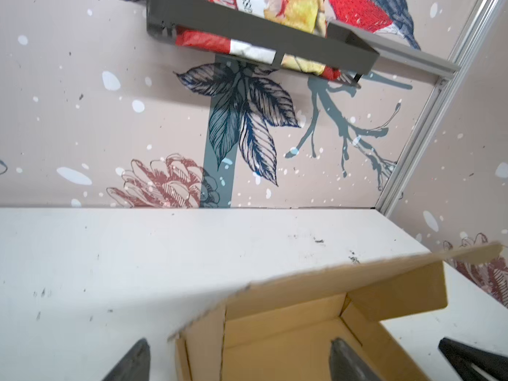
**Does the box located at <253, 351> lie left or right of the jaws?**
Pretty sure it's right.

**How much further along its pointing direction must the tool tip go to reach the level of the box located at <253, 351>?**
Close to 6.2 inches.

